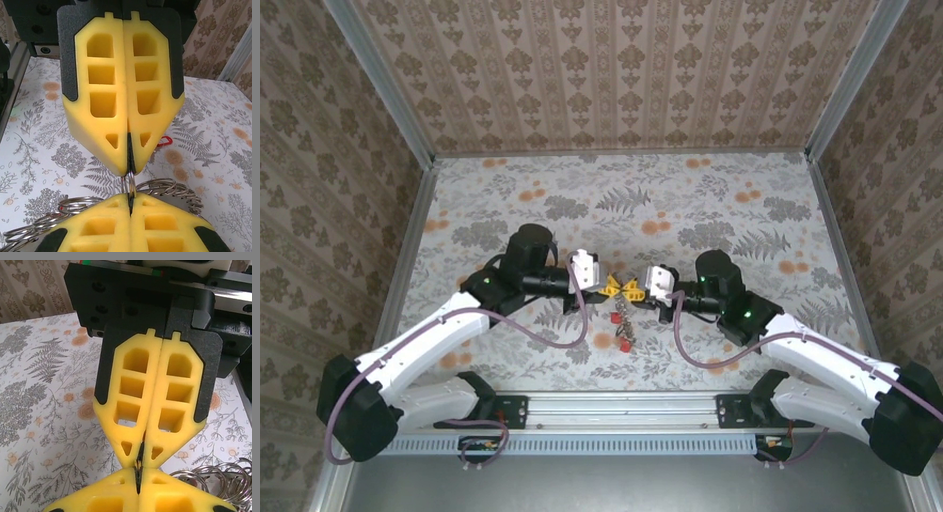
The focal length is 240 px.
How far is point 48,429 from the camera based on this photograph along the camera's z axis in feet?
1.339

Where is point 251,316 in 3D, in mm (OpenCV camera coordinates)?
(65, -36, 122)

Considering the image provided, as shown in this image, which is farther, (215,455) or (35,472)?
(35,472)

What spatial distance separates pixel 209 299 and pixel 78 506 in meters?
0.099

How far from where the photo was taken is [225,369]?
152 millimetres

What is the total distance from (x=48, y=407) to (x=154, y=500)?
0.405 metres

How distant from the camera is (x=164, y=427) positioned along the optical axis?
116 mm

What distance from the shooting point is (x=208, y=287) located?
11.5cm

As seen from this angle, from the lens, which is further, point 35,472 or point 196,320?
point 35,472

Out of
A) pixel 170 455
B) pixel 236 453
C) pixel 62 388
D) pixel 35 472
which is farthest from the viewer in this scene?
pixel 62 388

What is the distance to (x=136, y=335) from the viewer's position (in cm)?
10.7

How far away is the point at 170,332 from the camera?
10.5cm

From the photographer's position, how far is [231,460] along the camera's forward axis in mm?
315

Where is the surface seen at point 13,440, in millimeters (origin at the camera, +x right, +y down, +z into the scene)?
(-191, 92, 406)

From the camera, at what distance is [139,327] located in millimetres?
108

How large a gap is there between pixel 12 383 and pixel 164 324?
0.475m

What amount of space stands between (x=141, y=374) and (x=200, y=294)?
0.045 metres

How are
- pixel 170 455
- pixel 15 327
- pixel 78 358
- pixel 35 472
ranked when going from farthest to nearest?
pixel 15 327 → pixel 78 358 → pixel 35 472 → pixel 170 455

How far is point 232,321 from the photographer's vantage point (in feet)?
0.418

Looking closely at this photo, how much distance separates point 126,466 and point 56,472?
0.939ft

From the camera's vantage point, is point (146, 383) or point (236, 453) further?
point (236, 453)

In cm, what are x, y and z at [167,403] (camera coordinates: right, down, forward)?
(1.8, 0.8, 10.2)

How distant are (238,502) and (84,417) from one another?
0.261 m
